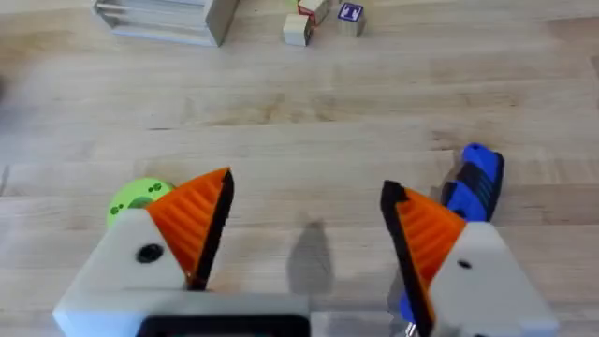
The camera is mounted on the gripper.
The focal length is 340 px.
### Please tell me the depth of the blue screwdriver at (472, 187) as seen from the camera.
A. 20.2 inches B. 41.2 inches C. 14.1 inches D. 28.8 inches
C

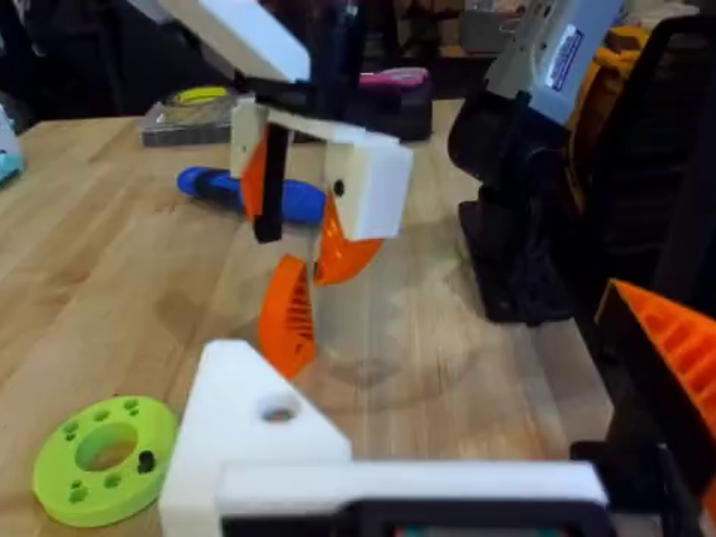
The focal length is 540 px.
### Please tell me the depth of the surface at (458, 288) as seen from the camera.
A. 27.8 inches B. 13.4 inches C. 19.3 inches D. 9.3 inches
C

